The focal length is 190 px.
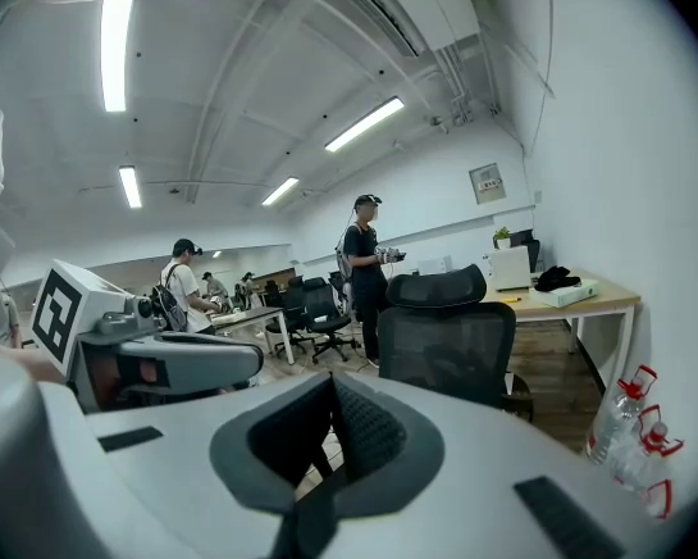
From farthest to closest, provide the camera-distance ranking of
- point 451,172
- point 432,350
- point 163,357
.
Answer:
point 451,172, point 432,350, point 163,357

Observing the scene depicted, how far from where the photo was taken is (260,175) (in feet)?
11.252

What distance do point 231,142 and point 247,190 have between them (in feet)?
5.103

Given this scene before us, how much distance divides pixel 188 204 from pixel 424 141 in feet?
16.186

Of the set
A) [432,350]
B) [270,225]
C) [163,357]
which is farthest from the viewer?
[270,225]

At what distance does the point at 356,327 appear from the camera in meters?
3.181

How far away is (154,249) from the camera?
9.445 ft

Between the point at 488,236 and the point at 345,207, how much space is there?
9.148 ft

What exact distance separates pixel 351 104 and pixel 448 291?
287.9cm

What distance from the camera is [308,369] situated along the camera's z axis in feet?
6.861

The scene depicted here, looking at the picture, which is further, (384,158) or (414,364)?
(384,158)

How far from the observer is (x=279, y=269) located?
5725mm

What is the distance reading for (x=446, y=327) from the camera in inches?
26.37

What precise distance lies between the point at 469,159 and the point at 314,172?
2.836 metres

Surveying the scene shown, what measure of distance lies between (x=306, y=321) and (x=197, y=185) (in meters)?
3.475

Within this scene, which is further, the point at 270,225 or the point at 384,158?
the point at 270,225

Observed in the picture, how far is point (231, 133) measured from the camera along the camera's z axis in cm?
217.5

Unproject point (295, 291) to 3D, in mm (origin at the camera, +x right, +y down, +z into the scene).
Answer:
(-822, 188, 2875)

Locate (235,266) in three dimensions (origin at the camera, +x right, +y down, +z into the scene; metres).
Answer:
(-3.149, -0.374, 4.810)

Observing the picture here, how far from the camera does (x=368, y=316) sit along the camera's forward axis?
1815 millimetres

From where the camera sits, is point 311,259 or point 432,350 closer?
point 432,350

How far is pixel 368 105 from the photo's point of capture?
2151mm

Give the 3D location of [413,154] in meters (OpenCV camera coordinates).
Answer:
(1.137, -2.145, 2.943)
